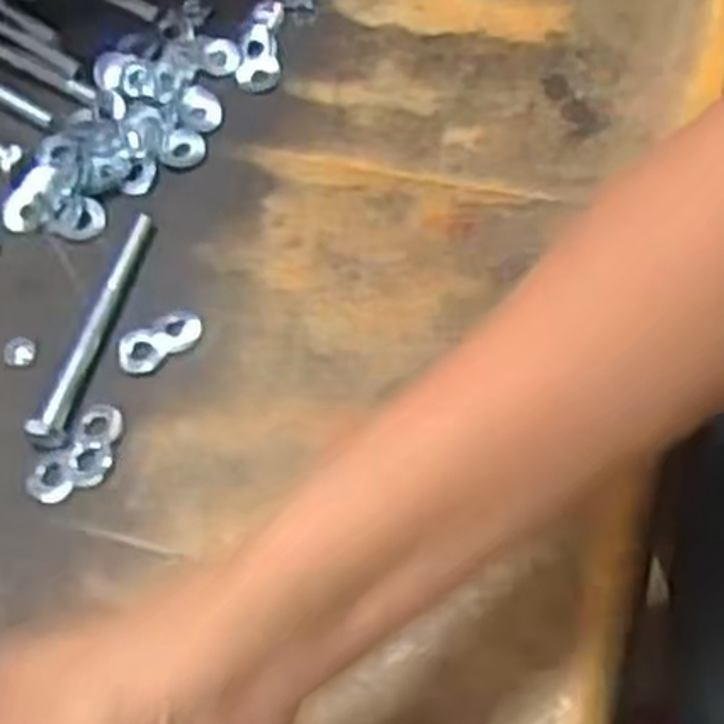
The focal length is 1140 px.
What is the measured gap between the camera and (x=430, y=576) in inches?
13.23

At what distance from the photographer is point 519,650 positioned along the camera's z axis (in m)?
0.436

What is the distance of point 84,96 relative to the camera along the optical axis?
592 millimetres

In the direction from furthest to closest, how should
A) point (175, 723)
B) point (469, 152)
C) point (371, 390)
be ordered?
point (469, 152) → point (371, 390) → point (175, 723)

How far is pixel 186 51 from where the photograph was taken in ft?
1.942

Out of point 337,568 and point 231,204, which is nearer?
point 337,568

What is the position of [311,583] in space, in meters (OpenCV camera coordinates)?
(-0.013, 0.061, 0.328)

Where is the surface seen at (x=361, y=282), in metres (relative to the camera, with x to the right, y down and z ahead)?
(0.000, -0.037, 0.523)

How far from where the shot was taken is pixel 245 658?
324mm

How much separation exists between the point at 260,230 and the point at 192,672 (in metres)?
0.268

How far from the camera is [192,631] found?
0.324 metres

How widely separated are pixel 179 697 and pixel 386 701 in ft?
0.439

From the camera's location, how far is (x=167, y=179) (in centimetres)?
56.6

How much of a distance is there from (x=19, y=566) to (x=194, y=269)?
146 mm

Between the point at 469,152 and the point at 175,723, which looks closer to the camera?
the point at 175,723

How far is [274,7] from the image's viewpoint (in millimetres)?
604

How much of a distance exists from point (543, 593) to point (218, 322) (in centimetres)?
19.1

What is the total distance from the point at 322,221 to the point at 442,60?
0.112 meters

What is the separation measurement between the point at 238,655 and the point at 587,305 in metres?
0.136

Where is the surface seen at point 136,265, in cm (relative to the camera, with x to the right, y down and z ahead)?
(-10.3, -4.6, 53.9)

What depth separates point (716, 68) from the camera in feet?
1.791

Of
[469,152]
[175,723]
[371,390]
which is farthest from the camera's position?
[469,152]

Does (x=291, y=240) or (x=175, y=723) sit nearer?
(x=175, y=723)
